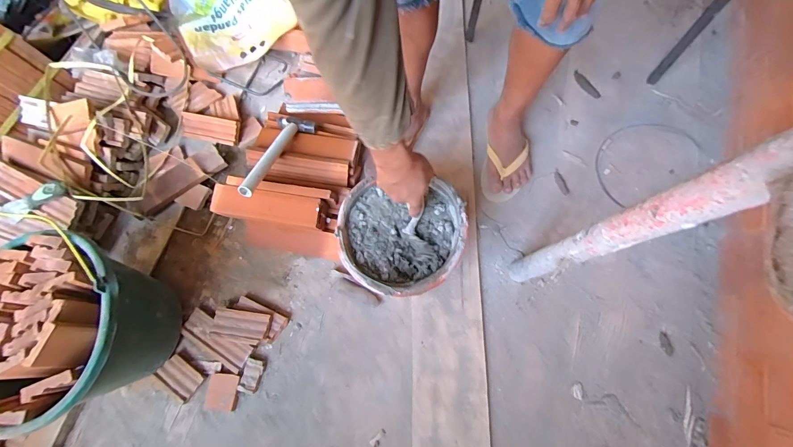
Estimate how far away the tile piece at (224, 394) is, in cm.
71.5
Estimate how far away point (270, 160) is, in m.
0.73
